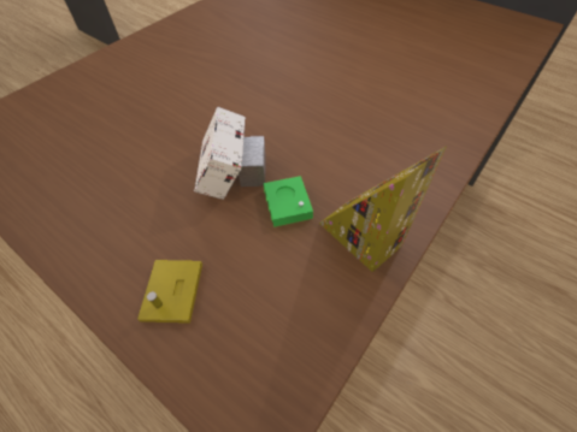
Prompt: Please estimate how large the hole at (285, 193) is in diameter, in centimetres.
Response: 2.9

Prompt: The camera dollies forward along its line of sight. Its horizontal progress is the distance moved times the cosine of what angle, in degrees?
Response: 55

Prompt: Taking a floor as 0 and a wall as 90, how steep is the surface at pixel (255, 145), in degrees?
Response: 0

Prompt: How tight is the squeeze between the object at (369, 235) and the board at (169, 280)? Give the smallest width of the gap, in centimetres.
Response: 16.9

